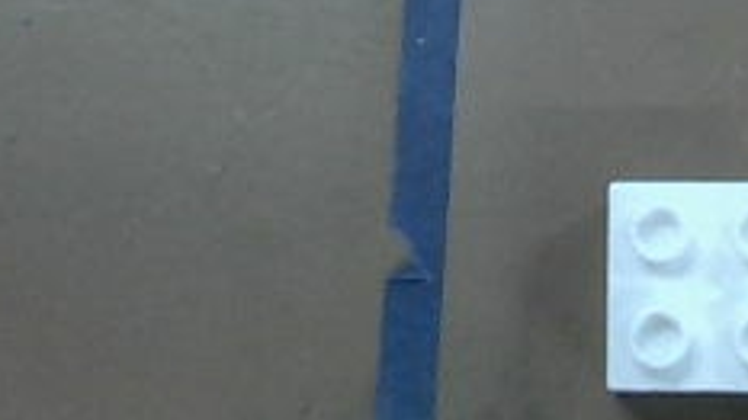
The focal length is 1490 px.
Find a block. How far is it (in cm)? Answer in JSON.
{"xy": [714, 261], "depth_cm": 22.9}
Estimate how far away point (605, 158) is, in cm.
25.3
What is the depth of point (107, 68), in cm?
26.3
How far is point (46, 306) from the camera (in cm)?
25.4
